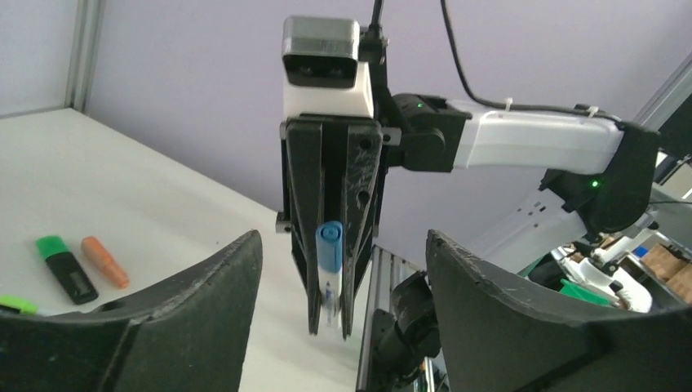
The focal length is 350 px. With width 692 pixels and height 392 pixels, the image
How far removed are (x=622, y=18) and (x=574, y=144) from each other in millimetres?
420

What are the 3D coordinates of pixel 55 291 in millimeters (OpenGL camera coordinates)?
(-330, -106, -392)

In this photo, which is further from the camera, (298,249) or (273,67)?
(273,67)

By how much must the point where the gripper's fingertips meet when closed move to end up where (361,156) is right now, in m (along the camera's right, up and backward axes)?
(0.010, 0.043, -0.067)

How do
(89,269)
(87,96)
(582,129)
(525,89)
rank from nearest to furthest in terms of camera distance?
(582,129), (89,269), (525,89), (87,96)

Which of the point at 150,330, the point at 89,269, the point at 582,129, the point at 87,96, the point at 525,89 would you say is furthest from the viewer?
the point at 87,96

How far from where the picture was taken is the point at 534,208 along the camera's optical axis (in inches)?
16.79

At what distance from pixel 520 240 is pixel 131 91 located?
792 millimetres

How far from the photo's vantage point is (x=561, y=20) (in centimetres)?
60.2

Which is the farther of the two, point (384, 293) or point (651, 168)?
point (384, 293)

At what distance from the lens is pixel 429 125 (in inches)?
12.19

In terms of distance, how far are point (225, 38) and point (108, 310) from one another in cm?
72.0

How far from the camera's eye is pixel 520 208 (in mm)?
447

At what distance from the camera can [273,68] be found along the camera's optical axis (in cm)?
69.1

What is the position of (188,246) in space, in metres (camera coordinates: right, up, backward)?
(-0.248, -0.076, -0.543)

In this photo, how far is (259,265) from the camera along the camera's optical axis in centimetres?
14.6

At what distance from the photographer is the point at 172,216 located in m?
0.585

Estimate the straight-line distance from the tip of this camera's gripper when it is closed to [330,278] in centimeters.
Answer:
4.2

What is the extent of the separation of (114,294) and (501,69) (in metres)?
0.703

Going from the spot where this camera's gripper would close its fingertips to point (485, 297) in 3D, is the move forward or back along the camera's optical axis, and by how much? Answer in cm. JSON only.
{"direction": "back", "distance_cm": 6.4}

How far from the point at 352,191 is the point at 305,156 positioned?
0.119ft

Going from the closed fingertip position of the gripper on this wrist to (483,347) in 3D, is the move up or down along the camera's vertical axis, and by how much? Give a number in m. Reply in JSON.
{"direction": "down", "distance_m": 0.020}

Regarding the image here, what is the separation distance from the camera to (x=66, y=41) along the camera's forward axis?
675mm

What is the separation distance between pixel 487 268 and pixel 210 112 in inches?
29.33

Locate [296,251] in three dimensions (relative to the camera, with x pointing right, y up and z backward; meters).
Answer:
(-0.037, -0.039, -0.255)

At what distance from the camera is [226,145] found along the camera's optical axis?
0.761 m

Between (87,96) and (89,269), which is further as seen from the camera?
(87,96)
